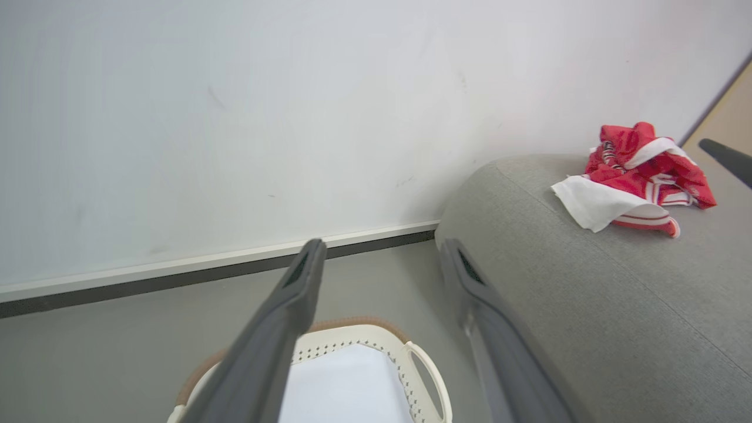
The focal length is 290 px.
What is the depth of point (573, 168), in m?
0.528
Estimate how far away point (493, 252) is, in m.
0.512
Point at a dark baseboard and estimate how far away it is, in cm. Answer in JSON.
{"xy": [150, 284], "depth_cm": 53.3}
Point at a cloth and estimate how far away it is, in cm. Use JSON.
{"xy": [643, 177], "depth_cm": 43.2}
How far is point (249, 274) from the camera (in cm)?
62.7
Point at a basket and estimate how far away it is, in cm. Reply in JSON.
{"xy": [332, 335], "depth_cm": 42.7}
